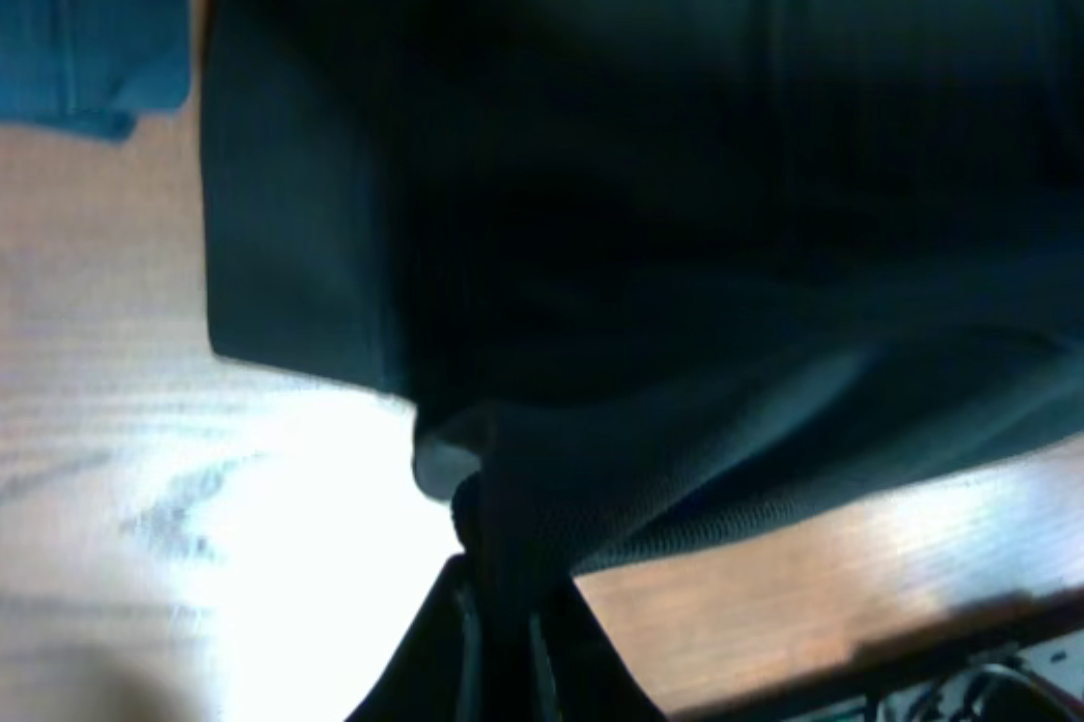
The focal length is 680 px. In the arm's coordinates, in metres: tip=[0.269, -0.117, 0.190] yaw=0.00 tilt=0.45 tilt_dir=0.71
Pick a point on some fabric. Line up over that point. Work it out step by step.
Fabric: pixel (54, 50)
Spot straight below the gripper: (336, 352)
Error right in the picture ≈ -0.076 m
Error up in the picture ≈ 0.093 m
Picture right, in the arm's axes = (cos(yaw), sin(yaw)) = (cos(0.00), sin(0.00)) = (1.000, 0.000)
Picture up, in the arm's axes = (-sin(yaw), cos(yaw)) = (0.000, 1.000)
Move = error right × picture right + error up × picture up = -0.076 × (1.000, 0.000) + 0.093 × (0.000, 1.000) = (-0.076, 0.093) m
Target = tip + move = (0.269, -0.117) + (-0.076, 0.093) = (0.193, -0.024) m
Length of the move = √((-0.076)² + 0.093²) = 0.120 m
Lined up to begin with (within 0.02 m)? 0.120 ≥ 0.02, so no
